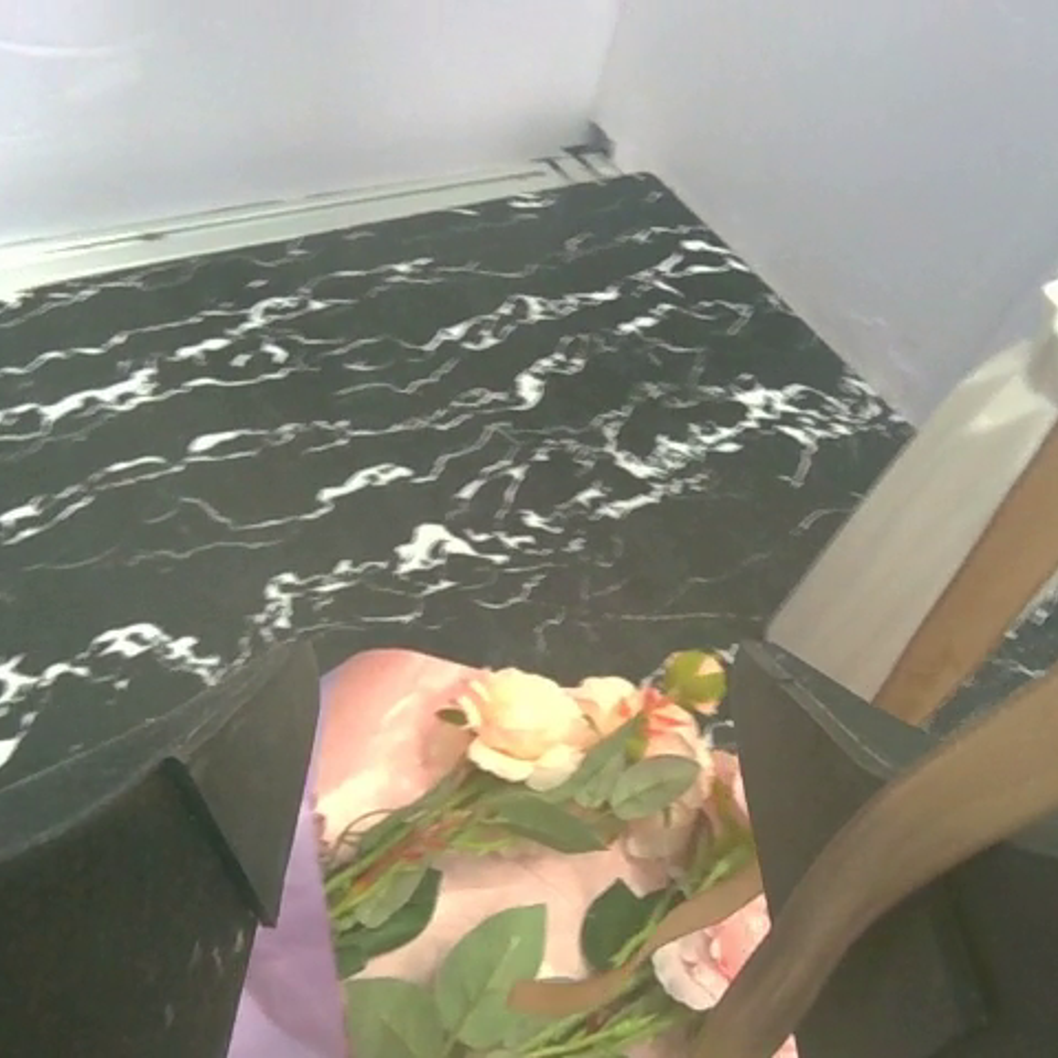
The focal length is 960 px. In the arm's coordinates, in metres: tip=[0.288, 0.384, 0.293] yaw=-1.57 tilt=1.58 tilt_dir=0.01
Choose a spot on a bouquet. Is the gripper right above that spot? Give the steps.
Bouquet: at (530, 799)
Where the gripper would land: below the picture
Gap right in the picture ≈ 0.047 m
Gap up in the picture ≈ 0.079 m
Picture right, in the arm's axes = (cos(yaw), sin(yaw)) = (cos(-1.57), sin(-1.57)) = (0.001, -1.000)
Picture up, in the arm's axes = (-sin(yaw), cos(yaw)) = (1.000, 0.001)
Move = gap right · picture right + gap up · picture up = 0.047 · (0.001, -1.000) + 0.079 · (1.000, 0.001) = (0.079, -0.047) m
Goal = tip + move = (0.288, 0.384) + (0.079, -0.047) = (0.367, 0.337) m
Length of the move = √(0.079² + (-0.047)²) = 0.092 m
Lined up (within 0.02 m)? 0.092 ≥ 0.02, so no
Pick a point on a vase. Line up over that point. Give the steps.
Vase: at (847, 618)
Where the gripper would land: below the picture
Gap right in the picture ≈ 0.182 m
Gap up in the picture ≈ 0.162 m
Picture right, in the arm's axes = (cos(yaw), sin(yaw)) = (cos(-1.57), sin(-1.57)) = (0.001, -1.000)
Picture up, in the arm's axes = (-sin(yaw), cos(yaw)) = (1.000, 0.001)
Move = gap right · picture right + gap up · picture up = 0.182 · (0.001, -1.000) + 0.162 · (1.000, 0.001) = (0.162, -0.182) m
Goal = tip + move = (0.288, 0.384) + (0.162, -0.182) = (0.450, 0.202) m
Length of the move = √(0.162² + (-0.182)²) = 0.244 m
Lined up already (within 0.02 m)? 0.244 ≥ 0.02, so no
